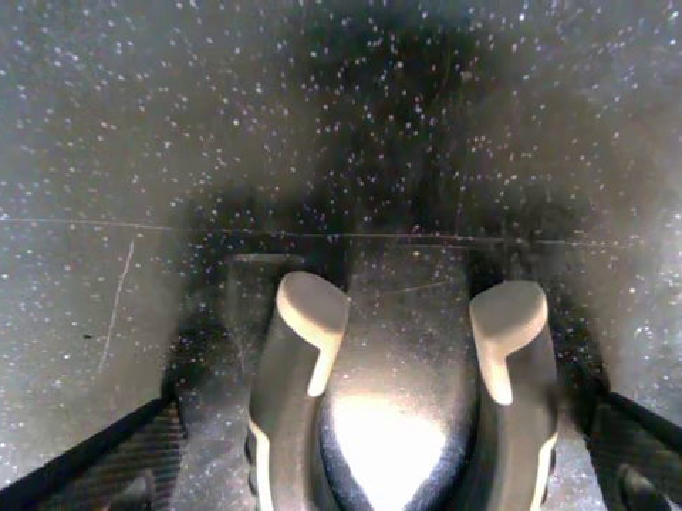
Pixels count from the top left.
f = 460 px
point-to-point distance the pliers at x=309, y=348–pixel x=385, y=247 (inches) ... 0.9
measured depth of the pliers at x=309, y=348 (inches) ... 3.0
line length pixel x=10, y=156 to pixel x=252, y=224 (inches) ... 1.6
